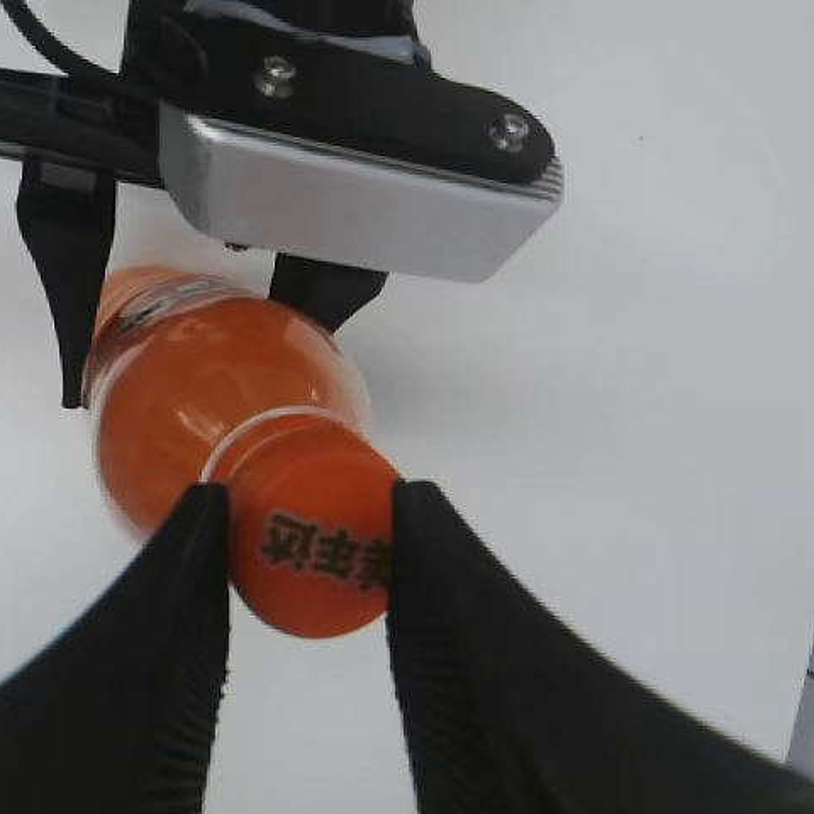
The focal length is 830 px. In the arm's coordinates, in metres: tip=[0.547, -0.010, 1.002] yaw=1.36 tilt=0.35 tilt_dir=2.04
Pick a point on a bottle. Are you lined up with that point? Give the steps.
Bottle: pixel (212, 385)
Where the gripper would land: (312, 550)
Error right in the picture: about -0.008 m
Error up in the picture: about 0.017 m
Picture right, in the arm's axes = (cos(yaw), sin(yaw)) = (cos(1.36), sin(1.36)) = (0.209, 0.978)
Picture up, in the arm's axes = (-sin(yaw), cos(yaw)) = (-0.978, 0.209)
Move = error right * picture right + error up * picture up = -0.008 * (0.209, 0.978) + 0.017 * (-0.978, 0.209) = (-0.018, -0.004) m
New position = tip + move = (0.547, -0.010) + (-0.018, -0.004) = (0.529, -0.014) m
Length of the move = sqrt((-0.018)^2 + (-0.004)^2) = 0.018 m
Lined up (within 0.02 m)? 0.018 < 0.02, so yes
